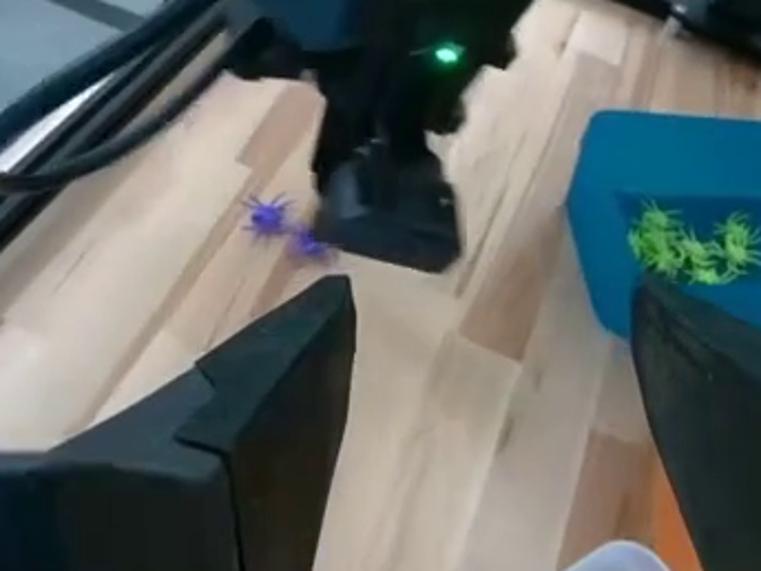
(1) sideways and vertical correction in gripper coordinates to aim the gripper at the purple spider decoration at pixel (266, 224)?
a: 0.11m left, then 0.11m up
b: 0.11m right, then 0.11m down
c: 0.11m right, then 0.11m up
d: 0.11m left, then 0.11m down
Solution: d
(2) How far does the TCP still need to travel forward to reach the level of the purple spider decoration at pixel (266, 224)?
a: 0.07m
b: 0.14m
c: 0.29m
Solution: c
